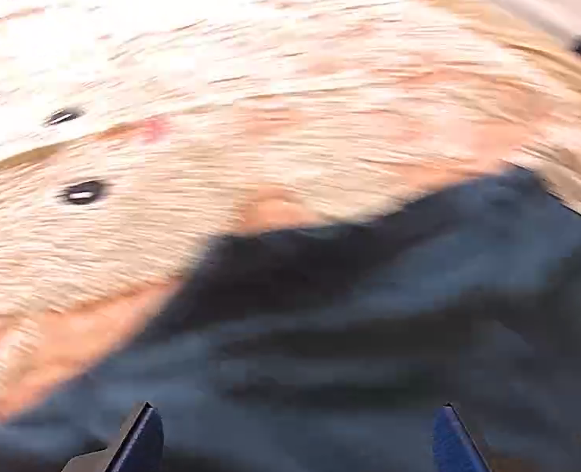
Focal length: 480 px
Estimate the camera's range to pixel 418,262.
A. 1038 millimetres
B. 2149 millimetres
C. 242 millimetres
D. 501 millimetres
C
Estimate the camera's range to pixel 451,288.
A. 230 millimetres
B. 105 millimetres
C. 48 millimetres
A
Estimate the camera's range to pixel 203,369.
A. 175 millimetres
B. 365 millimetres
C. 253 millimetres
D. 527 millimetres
A
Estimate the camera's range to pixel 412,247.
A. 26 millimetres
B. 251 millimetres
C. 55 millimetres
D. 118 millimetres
B
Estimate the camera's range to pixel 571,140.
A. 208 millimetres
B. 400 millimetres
B
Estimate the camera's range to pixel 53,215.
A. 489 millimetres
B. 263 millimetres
B
